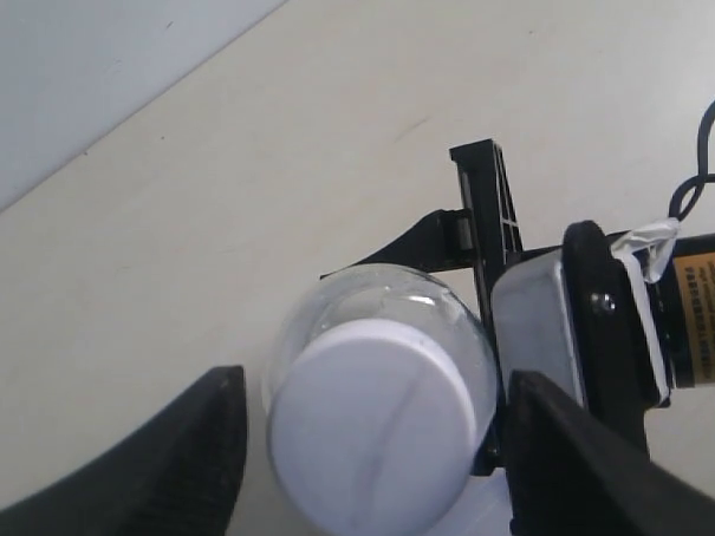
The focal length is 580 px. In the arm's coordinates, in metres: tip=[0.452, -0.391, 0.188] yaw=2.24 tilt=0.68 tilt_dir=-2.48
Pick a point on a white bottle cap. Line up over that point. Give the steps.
White bottle cap: pixel (375, 432)
Going straight down, the gripper lands at: (383, 412)
Error right in the picture ≈ -0.002 m
Error up in the picture ≈ -0.004 m
Picture right, in the arm's axes = (cos(yaw), sin(yaw)) = (cos(2.24), sin(2.24)) = (-0.620, 0.784)
Picture up, in the arm's axes = (-sin(yaw), cos(yaw)) = (-0.784, -0.620)
Move = error right × picture right + error up × picture up = -0.002 × (-0.620, 0.784) + (-0.004) × (-0.784, -0.620) = (0.004, 0.001) m
New position = tip + move = (0.452, -0.391) + (0.004, 0.001) = (0.456, -0.390) m
Length of the move = √(0.004² + 0.001²) = 0.004 m
Lined up before moving (within 0.02 m)? 0.004 < 0.02, so yes
